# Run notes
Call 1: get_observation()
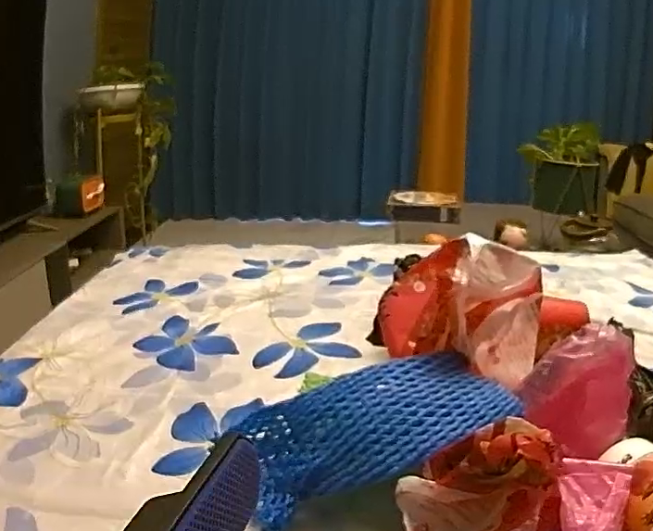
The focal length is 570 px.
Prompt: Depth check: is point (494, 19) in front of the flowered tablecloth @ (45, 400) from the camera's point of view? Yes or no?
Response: no

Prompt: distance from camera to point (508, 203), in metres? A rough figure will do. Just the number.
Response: 3.4

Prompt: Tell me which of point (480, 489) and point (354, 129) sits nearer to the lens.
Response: point (480, 489)

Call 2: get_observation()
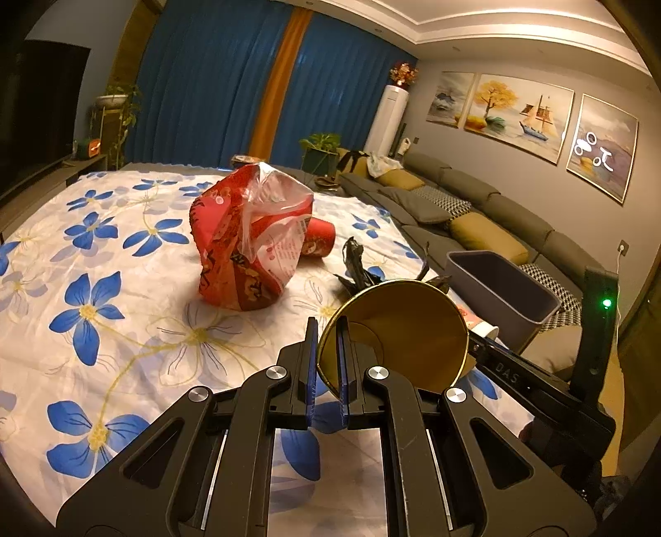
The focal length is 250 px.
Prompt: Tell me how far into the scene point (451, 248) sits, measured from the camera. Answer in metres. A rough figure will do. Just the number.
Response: 1.5

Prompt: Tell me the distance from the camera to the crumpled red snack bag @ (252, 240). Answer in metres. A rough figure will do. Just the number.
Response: 0.2

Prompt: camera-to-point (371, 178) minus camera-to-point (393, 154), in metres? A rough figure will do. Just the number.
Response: -0.6

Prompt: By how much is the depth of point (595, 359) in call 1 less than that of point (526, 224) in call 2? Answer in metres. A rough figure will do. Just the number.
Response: 1.2

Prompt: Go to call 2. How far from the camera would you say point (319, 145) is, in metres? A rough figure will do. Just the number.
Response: 1.4

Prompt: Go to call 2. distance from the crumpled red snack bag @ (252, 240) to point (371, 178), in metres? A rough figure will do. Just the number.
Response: 2.7

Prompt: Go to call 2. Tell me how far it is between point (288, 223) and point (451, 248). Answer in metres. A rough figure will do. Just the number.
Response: 1.6

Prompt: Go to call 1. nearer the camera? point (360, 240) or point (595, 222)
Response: point (595, 222)

